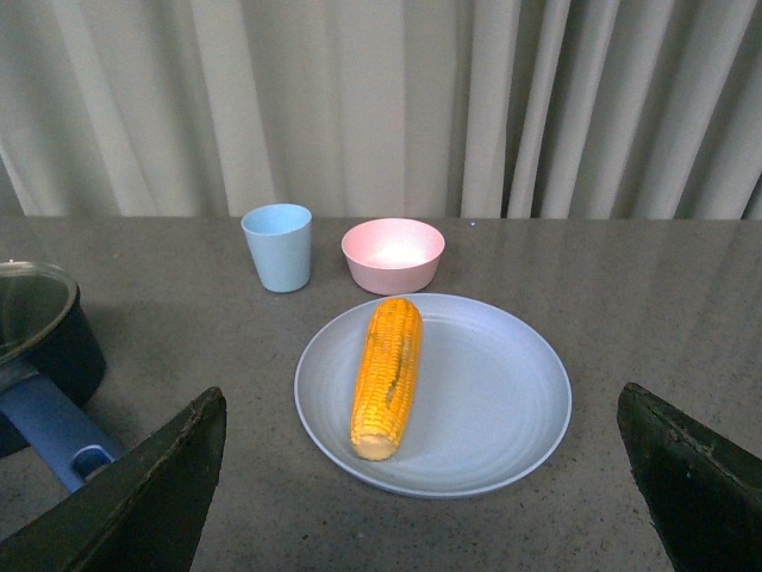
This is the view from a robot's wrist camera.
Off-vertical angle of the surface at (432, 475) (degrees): 87
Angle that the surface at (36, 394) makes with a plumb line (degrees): 80
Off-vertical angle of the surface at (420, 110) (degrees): 4
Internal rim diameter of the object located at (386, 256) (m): 0.11
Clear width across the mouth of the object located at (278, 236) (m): 0.07
